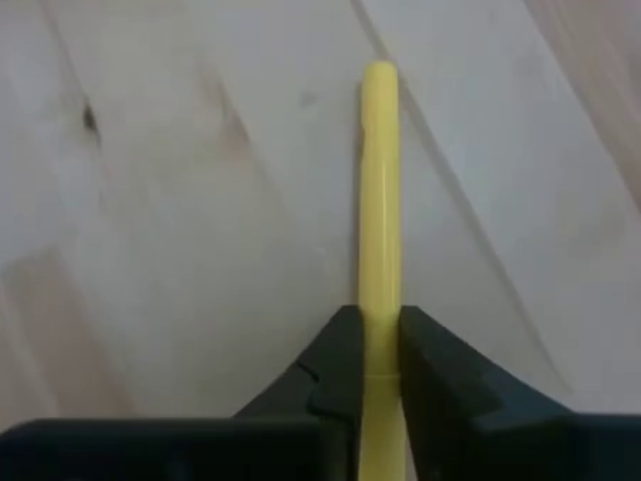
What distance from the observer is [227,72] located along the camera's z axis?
11.2cm

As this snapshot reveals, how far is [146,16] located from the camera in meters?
0.11

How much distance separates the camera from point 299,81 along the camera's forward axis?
11.4cm

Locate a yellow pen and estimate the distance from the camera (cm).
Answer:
[379,200], 10.7 cm

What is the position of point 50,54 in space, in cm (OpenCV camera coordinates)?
(-6.3, -4.4, 10.9)

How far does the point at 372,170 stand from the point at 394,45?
35 mm

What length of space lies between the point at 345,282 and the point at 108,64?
0.08 m

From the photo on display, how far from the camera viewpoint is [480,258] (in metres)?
0.11

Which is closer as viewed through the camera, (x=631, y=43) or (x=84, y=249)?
(x=84, y=249)

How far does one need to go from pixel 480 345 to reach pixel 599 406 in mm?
33

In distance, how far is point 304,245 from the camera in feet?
0.35

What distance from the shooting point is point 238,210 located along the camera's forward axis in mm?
108

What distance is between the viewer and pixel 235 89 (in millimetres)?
112

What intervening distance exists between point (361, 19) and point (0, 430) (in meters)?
0.12

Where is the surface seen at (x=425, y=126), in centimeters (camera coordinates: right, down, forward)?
(2.6, -2.9, 11.5)

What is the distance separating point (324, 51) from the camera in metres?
0.12
